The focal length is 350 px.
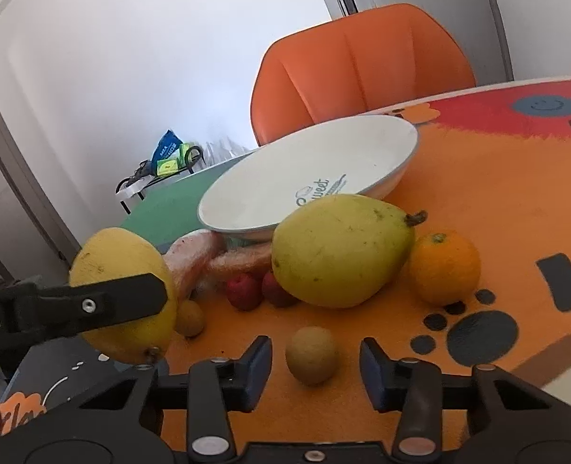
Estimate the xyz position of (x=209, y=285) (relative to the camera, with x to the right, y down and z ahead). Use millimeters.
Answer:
(-61, 42, 273)

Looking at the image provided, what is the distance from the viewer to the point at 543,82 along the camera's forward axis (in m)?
0.383

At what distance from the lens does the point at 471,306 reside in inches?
6.22

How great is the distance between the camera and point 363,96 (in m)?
0.718

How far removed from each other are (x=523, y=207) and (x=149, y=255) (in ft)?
0.767

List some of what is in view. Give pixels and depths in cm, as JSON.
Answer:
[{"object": "table", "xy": [540, 195], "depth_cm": 20.1}, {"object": "small brown fruit", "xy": [310, 353], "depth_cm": 15.2}]

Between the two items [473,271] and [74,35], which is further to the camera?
[74,35]

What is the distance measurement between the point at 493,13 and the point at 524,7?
1.127 ft

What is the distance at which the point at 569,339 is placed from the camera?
0.378 ft

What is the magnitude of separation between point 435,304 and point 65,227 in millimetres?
2941

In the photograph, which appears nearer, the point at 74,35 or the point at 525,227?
the point at 525,227

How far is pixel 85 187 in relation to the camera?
2.421 meters

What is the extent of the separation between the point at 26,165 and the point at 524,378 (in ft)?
9.876

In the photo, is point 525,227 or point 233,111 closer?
point 525,227

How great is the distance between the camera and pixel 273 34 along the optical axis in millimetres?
1660

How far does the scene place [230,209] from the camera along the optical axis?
0.327m

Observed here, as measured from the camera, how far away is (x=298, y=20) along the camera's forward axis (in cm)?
159.7

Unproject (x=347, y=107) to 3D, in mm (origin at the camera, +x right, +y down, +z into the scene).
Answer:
(132, -274, 729)
